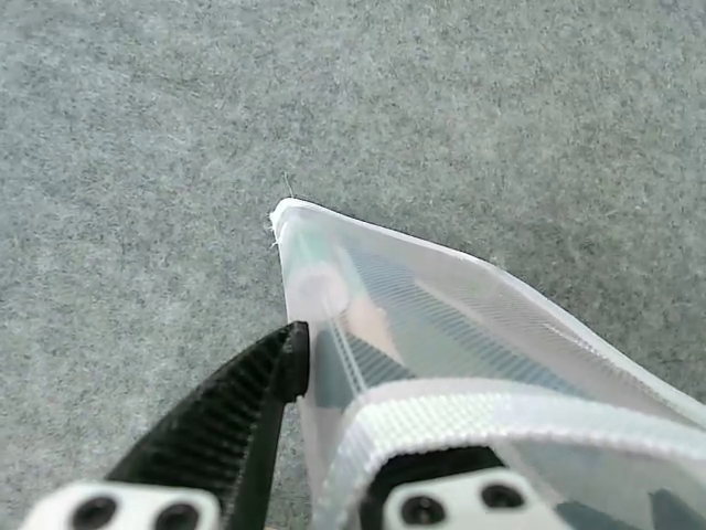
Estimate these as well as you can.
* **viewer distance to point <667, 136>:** 31.4cm
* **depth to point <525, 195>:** 29.9cm
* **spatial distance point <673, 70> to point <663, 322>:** 15.9cm
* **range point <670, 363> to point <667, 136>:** 14.0cm
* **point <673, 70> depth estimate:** 31.7cm
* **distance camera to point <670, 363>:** 30.6cm
